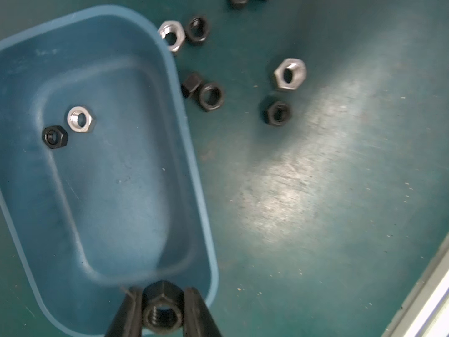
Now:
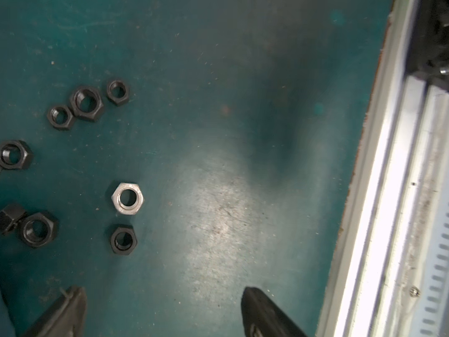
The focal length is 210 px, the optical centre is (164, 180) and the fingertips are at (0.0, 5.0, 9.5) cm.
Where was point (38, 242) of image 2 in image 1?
[211, 105]
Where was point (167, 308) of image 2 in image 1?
[303, 182]
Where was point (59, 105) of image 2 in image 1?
out of view
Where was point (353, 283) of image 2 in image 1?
out of view
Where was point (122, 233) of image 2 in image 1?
[280, 107]
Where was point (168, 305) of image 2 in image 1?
[304, 180]
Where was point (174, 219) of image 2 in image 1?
[324, 102]
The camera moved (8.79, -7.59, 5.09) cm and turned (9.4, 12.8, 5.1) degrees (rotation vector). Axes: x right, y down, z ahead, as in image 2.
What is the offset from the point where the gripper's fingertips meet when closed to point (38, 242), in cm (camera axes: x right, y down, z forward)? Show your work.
Match in image 1: (211, 105)
Lens distortion: small
With the camera's turn undone = (211, 105) rotated by (-9.4, -12.8, -5.1) degrees = (157, 142)
Parallax in x = 157 - 38 = 119 px
Pixels from centre = 157 - 164 = -7 px
Depth = (focal length * move right - pixels from centre * move ahead) / parallax = (210 * 8.79 - (-7) * 5.09) / 119 = (1845.9 - (-35.63)) / 119 = 1881.53 / 119 = 15.8 cm
Right of the camera ~ -9.4 cm
Down from the camera ~ 4.4 cm
From the fingertips = (right, down, depth) - fingertips = (-9.4, 4.4, 15.8) - (0.0, 5.0, 9.5) = (-9.4, -0.6, 6.3) cm
Between the fingers? no
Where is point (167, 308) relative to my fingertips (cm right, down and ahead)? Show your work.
Match in image 1: (303, 182)
Lens distortion: small, but non-square pixels can throw off triangulation
Depth by eye ~ 18.5 cm
Right of the camera ~ 0.3 cm
Down from the camera ~ 10.5 cm
From the fingertips = (right, down, depth) - fingertips = (0.3, 10.5, 18.5) - (0.0, 5.0, 9.5) = (0.3, 5.5, 9.0) cm
Between the fingers? no
